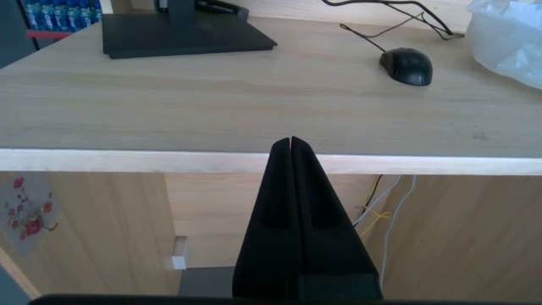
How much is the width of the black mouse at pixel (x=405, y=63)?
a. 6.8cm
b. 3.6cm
a.
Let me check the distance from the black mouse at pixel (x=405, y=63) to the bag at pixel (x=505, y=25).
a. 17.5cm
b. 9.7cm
a.
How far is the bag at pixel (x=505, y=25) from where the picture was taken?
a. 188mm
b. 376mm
b.
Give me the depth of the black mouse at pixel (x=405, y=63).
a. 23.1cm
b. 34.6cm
b.
